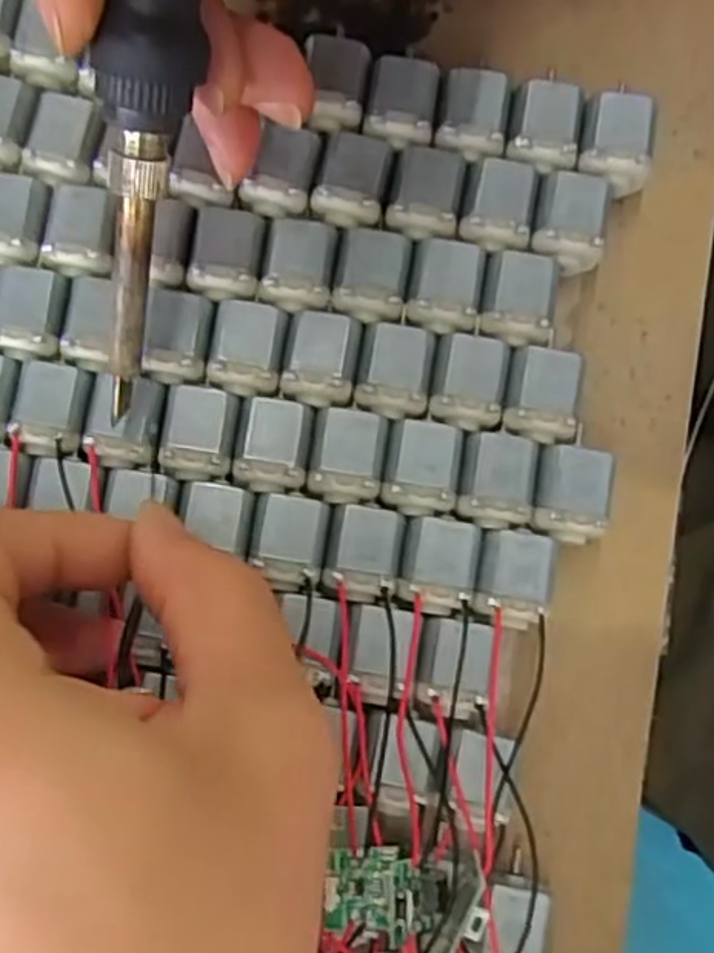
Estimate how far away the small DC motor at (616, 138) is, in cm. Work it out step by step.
Edge pixels: (616, 90), (616, 198)
True size ≈ 2.9 cm
Size in pixels = 198 - 90 = 108 px
Focal length ≈ 890 px
Distance from the camera = focal length · true size / size in pixels = 890 · 2.9 / 108 = 23.9 cm
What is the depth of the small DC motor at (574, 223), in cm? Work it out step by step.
Edge pixels: (568, 171), (568, 275)
True size ≈ 2.8 cm
Size in pixels = 275 - 171 = 104 px
Distance from the camera = focal length · true size / size in pixels = 890 · 2.8 / 104 = 24.0 cm
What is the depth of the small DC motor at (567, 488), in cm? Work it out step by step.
Edge pixels: (573, 444), (573, 543)
True size ≈ 2.6 cm
Size in pixels = 543 - 444 = 99 px
Distance from the camera = focal length · true size / size in pixels = 890 · 2.6 / 99 = 23.4 cm
